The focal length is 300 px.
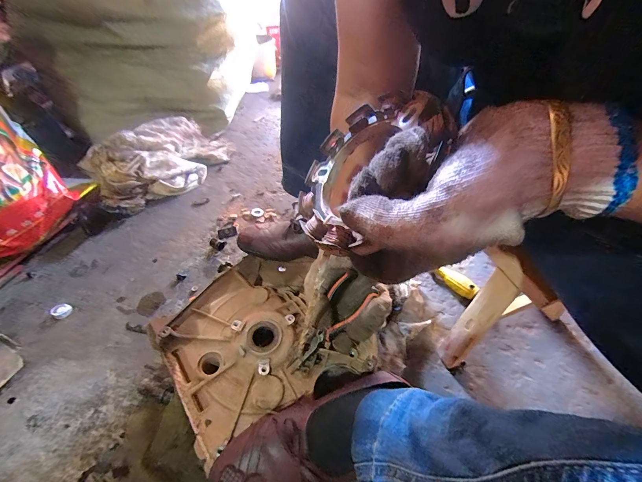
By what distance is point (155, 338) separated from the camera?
42.0 centimetres

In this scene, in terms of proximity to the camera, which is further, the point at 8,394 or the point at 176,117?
the point at 176,117

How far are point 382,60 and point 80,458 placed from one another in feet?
2.211

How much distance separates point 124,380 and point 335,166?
53.4 centimetres

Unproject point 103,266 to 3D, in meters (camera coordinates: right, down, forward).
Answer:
(-0.496, 0.057, 0.677)

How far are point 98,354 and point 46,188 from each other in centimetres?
39.9

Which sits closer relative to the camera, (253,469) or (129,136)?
(253,469)

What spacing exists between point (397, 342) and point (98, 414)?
0.506 meters

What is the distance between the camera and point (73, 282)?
0.647 metres

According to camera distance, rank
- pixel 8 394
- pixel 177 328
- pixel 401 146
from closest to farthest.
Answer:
pixel 401 146, pixel 177 328, pixel 8 394

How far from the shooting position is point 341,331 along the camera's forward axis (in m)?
0.383

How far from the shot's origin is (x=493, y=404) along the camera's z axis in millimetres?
472

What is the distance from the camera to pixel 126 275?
65.5 centimetres

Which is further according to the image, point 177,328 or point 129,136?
point 129,136

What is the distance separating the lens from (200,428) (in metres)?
0.355

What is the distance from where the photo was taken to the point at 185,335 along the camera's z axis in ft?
1.406

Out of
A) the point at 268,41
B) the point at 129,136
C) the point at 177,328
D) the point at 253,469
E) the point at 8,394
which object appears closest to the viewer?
the point at 253,469

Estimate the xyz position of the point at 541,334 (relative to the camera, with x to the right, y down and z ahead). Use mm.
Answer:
(413, 175, 556)

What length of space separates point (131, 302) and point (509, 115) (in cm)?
69.5

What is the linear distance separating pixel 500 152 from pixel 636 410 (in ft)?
1.864

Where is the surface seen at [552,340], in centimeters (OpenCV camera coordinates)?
(42.5, 18.4, 54.6)

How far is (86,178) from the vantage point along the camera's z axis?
0.765 metres

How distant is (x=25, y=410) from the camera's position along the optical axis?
490 mm
